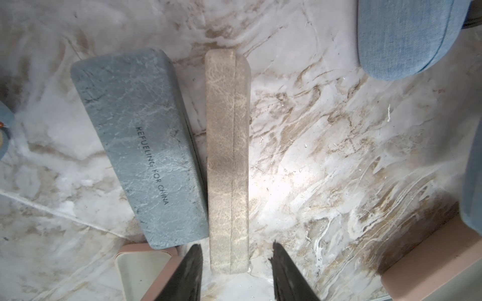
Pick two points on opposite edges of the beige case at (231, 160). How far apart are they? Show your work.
True span ≈ 2.7 cm
Edge pixels: (207, 161), (248, 160)
Span in pixels = sqrt((248 - 207)^2 + (161 - 160)^2) = 41 px
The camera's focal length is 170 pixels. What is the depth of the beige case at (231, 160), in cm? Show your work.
Depth = focal length * true span / span in pixels = 170 * 2.7 / 41 = 11.2 cm
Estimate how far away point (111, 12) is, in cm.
13.0
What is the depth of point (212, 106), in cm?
9.9
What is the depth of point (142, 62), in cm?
11.5
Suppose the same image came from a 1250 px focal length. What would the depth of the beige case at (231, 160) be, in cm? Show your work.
Depth = focal length * true span / span in pixels = 1250 * 2.7 / 41 = 82.3 cm
